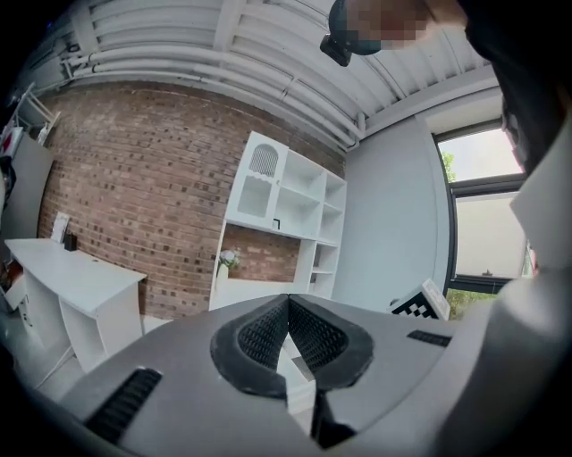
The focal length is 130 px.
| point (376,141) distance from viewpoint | 1326 mm |
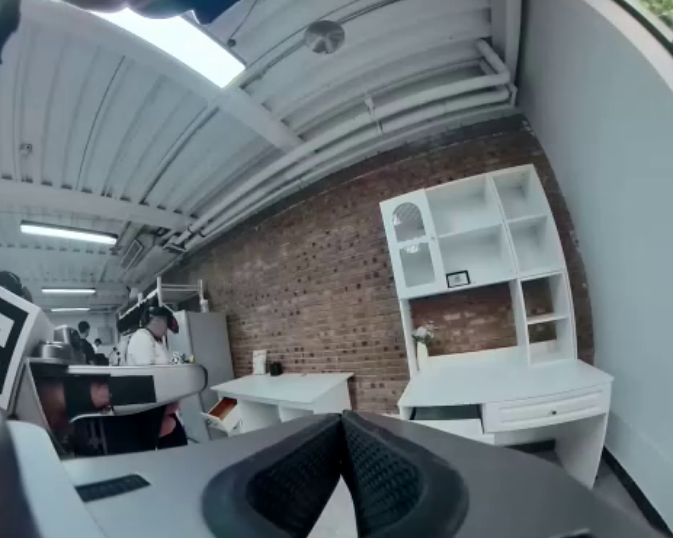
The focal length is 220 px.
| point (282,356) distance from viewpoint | 1981 mm |
